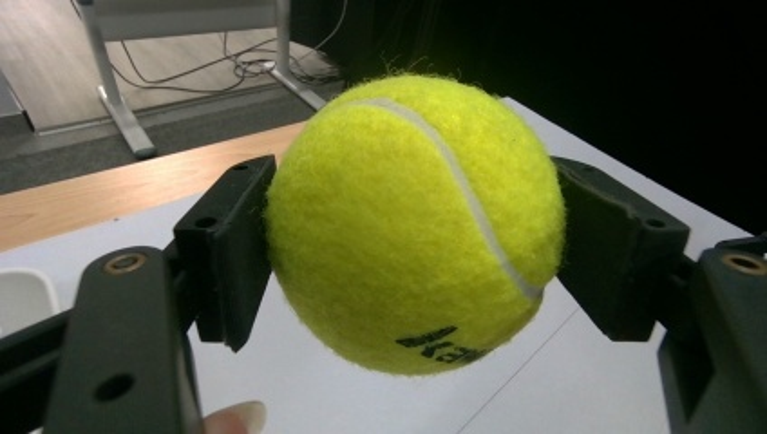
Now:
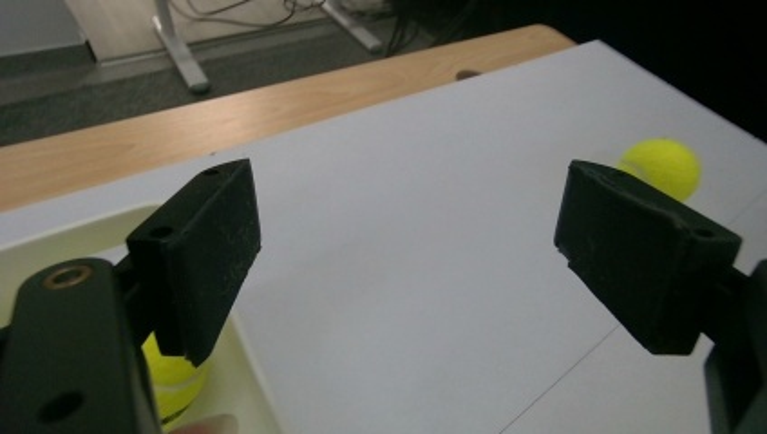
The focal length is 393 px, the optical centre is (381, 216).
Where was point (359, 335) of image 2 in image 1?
[254, 397]
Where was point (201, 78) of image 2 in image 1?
[147, 143]
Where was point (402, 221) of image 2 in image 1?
hidden
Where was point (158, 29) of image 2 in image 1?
[103, 98]
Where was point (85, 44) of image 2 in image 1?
[23, 114]
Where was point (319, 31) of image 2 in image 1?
[268, 95]
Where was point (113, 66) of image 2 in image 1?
[52, 134]
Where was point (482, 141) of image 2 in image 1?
hidden
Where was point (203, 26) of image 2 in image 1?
[151, 93]
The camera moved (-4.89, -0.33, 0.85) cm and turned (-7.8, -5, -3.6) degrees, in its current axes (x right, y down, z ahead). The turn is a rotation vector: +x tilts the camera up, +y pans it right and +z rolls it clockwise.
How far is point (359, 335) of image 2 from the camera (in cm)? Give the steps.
In image 1: (254, 397)
Lens distortion: small
Without the rotation = (254, 397) rotated by (7.8, 5, 3.6) degrees = (288, 326)
Disparity in x = 288 - 359 = -71 px
Pixels from centre = 288 - 381 = -93 px
Depth = (focal length · move right - pixels from centre · move ahead) / disparity = (393 · (-4.89) - (-93) · 0.85) / (-71) = (-1921.77 - (-79.05)) / (-71) = -1842.72 / (-71) = 26.0 cm
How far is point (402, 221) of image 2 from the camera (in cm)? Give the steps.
In image 1: hidden, so can't triangulate
Depth by eye ≈ 32.4 cm
